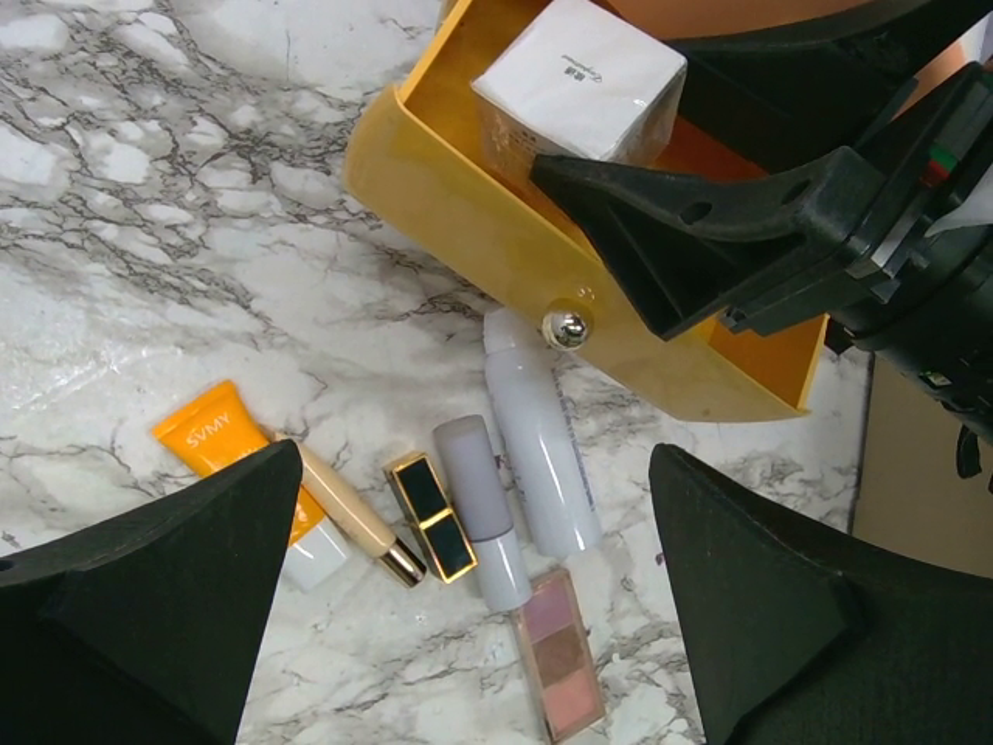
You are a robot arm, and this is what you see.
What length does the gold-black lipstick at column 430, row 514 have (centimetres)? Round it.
8 centimetres
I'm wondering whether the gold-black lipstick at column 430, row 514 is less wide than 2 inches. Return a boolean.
true
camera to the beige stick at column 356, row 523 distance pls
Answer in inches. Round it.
13 inches
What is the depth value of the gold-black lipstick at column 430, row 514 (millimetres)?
350 millimetres
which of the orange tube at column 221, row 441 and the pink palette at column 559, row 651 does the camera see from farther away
the pink palette
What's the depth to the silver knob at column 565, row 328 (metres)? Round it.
0.26 metres
